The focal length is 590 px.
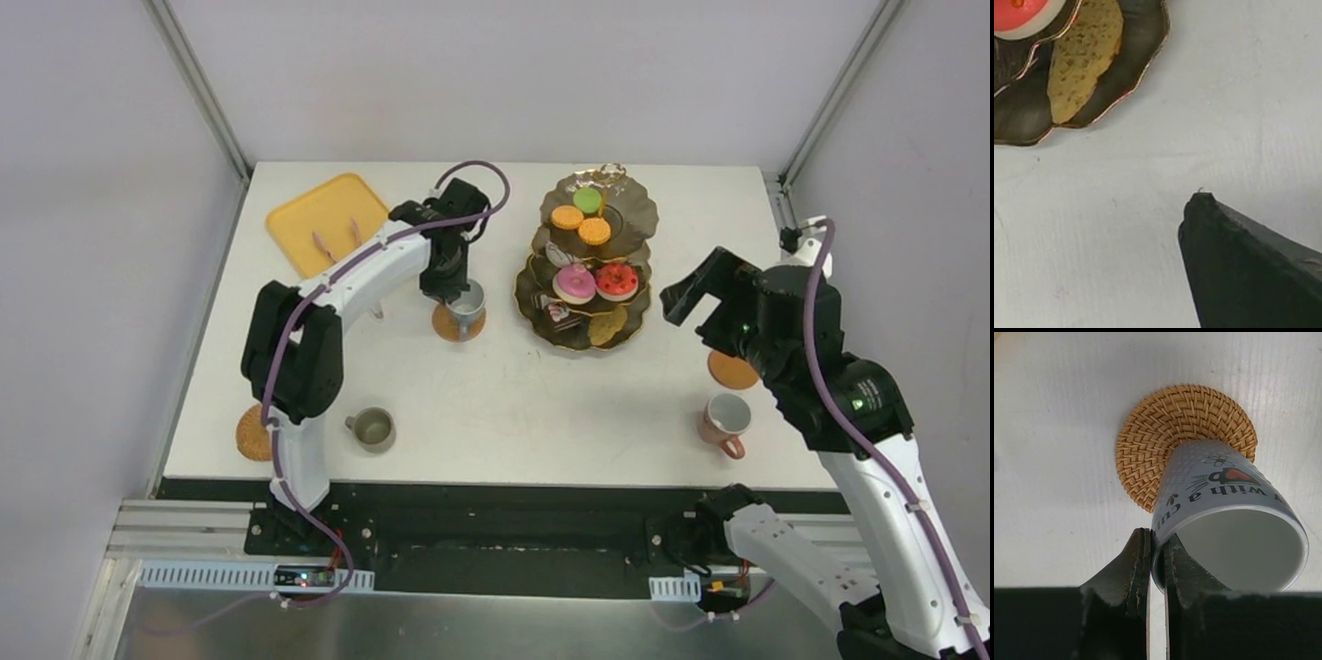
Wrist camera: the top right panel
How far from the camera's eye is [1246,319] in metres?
0.116

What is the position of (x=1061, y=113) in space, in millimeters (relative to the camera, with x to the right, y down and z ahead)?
(-70, -36, 415)

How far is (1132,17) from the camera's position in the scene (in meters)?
0.415

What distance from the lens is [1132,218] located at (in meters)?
0.440

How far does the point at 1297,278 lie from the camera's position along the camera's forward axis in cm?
9.9

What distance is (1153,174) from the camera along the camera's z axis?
0.438m

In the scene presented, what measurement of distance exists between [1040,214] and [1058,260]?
38 mm

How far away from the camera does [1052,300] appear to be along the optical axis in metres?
0.450

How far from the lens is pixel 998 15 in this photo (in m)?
0.313

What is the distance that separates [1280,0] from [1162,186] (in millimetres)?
151

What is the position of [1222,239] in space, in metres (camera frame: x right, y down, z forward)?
(0.012, 0.015, 0.127)

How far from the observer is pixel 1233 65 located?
1.410ft

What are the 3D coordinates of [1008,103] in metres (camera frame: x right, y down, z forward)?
(-0.116, -0.047, 0.441)

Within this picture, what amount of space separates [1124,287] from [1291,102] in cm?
17.3

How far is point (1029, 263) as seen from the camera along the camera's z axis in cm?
45.7
